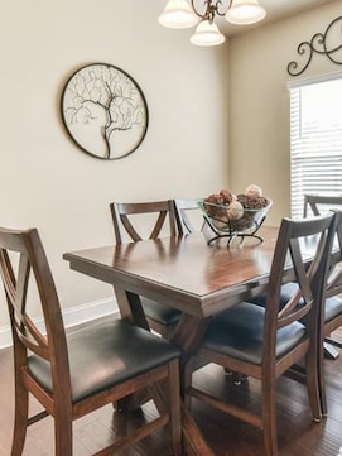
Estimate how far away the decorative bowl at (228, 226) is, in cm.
187.4
